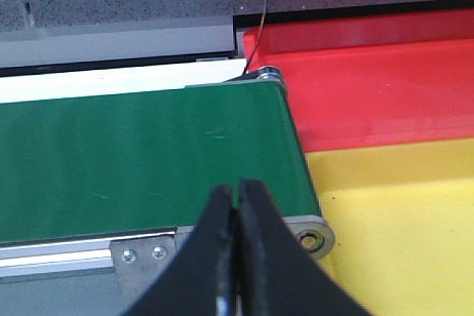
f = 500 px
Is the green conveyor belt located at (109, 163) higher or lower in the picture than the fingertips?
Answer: Higher.
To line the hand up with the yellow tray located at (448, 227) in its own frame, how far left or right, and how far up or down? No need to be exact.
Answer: Right: 14 cm, down: 14 cm.
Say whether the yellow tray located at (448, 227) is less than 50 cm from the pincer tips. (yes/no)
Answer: yes
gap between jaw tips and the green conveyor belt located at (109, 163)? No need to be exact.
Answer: Roughly 21 cm.
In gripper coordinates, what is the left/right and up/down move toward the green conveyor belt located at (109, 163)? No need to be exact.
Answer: Left: 8 cm, down: 8 cm.
